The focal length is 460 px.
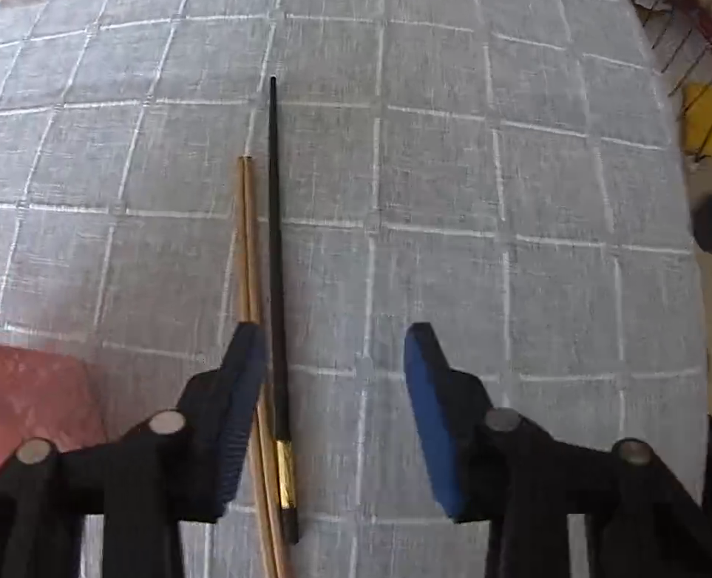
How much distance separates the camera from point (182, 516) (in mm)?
70

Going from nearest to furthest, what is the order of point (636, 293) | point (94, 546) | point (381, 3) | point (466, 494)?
point (466, 494), point (94, 546), point (636, 293), point (381, 3)

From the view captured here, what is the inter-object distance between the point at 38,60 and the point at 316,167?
0.235 m

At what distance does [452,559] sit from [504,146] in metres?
0.223

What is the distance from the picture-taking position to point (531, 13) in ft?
0.879

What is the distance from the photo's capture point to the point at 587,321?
0.221m

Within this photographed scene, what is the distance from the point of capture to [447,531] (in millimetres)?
196

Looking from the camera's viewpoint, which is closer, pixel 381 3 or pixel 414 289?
pixel 414 289

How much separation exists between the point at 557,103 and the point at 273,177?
18.3cm

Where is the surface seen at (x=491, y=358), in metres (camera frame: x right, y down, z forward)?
(0.066, 0.035, 0.216)

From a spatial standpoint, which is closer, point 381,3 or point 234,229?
point 234,229

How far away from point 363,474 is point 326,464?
0.018 metres

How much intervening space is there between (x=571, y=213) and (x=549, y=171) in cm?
2.8

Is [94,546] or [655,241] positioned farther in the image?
[655,241]

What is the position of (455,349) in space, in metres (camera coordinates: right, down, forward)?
(0.048, 0.030, 0.216)

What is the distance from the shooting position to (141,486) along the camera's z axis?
0.065 metres

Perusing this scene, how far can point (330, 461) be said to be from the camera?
20.2cm

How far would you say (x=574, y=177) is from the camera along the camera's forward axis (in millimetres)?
240

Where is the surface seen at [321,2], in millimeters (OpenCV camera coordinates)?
(-21, -190, 260)

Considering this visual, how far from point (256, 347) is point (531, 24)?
293mm

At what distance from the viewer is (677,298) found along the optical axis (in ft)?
0.737

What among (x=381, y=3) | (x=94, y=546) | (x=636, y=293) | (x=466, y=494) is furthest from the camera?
(x=381, y=3)

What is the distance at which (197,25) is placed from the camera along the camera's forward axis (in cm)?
25.2
